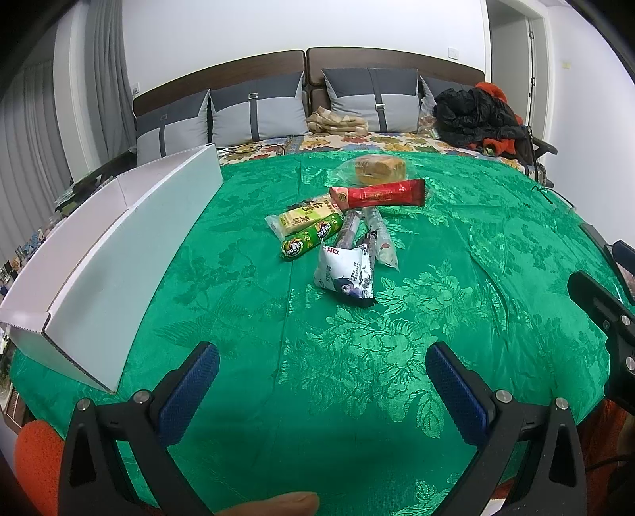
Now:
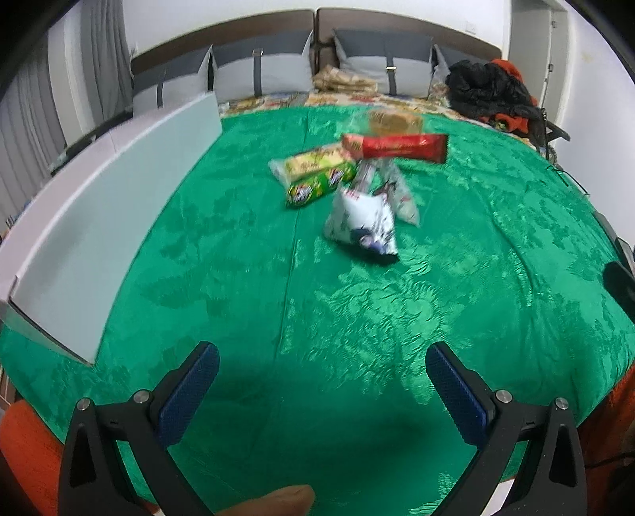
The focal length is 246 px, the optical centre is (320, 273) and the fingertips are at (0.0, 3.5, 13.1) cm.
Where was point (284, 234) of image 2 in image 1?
[280, 284]
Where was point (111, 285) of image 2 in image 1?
[131, 326]
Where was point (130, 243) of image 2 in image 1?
[146, 290]
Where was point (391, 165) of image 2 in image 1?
[374, 213]
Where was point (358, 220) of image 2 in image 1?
[339, 272]
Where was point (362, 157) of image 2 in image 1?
[348, 207]
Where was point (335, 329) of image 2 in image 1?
[323, 363]
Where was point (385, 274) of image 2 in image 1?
[366, 314]
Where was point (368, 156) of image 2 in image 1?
[354, 206]
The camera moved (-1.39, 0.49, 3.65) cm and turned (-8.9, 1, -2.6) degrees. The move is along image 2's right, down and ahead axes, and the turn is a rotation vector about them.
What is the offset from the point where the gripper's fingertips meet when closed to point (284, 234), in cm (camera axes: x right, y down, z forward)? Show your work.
Same point in image 1: (280, 284)
Lens distortion: small
Corrected for the turn = (280, 284) rotated by (8.9, -1, 2.6) degrees = (276, 244)
Parallax in y = 244 - 234 = 10 px
Pixels from centre = 244 - 273 = -29 px
Depth = (focal length · move down - pixels from centre · move ahead) / parallax = (246 · 0.49 - (-29) · 3.65) / 10 = (120.54 - (-105.85)) / 10 = 226.39 / 10 = 22.6 cm
Right of the camera = (x - centre x) · depth / focal length = (284 - 320) · 22.6 / 246 = -3.3 cm
Down from the camera = (y - centre y) · depth / focal length = (234 - 273) · 22.6 / 246 = -3.6 cm
From the fingertips = (right, down, depth) - fingertips = (-3.3, -3.6, 22.6) - (0.0, 3.5, 13.1) = (-3.3, -7.1, 9.5) cm
If I closed now, would that point be between the fingertips? no
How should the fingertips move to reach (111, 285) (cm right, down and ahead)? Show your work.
Same point in image 1: (131, 326)
Lens distortion: too large to triangulate
Depth ≈ 16.9 cm
Right of the camera ≈ -19.7 cm
Down from the camera ≈ 1.1 cm
From the fingertips = (right, down, depth) - fingertips = (-19.7, 1.1, 16.9) - (0.0, 3.5, 13.1) = (-19.7, -2.4, 3.8) cm
If I closed now, would that point be between the fingertips? no
